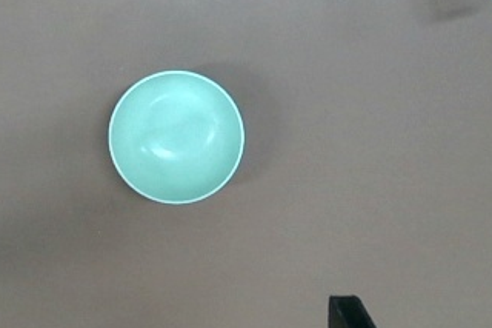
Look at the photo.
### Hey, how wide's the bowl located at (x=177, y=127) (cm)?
Roughly 13.9 cm.

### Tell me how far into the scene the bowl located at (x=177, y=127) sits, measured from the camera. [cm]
Roughly 63.1 cm.

